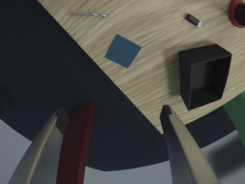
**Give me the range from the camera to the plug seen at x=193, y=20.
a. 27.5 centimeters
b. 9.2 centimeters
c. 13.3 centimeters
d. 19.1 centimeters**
d

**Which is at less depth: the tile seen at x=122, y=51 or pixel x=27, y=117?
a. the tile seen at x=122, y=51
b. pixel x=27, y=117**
a

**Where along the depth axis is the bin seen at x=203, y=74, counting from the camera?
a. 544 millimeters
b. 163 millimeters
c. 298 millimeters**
c

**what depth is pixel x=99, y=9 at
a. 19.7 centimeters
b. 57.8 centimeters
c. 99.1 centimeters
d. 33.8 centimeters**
a

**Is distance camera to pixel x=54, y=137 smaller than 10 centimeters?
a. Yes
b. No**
a

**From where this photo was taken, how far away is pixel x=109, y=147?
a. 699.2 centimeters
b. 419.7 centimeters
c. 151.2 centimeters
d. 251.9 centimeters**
d

